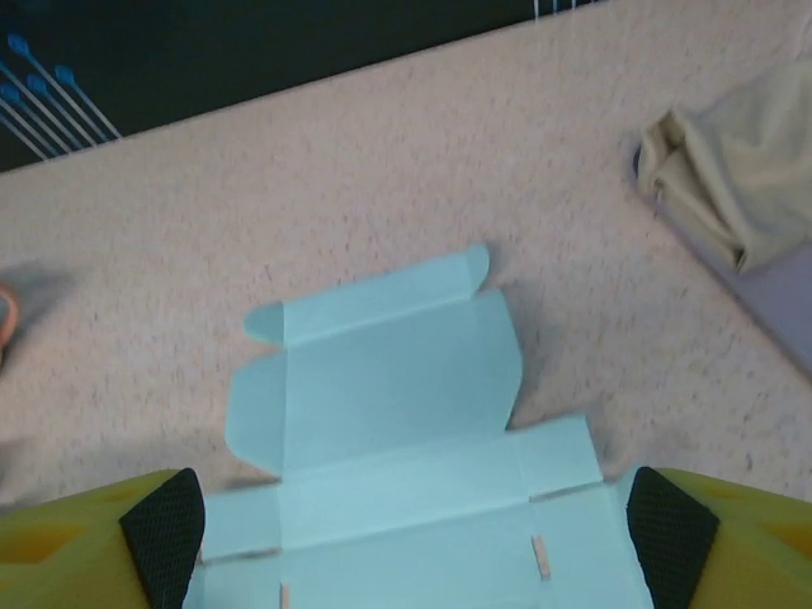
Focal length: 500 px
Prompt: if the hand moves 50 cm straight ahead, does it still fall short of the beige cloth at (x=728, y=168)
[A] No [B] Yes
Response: A

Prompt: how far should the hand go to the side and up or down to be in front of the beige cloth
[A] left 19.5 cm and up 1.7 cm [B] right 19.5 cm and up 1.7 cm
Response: B

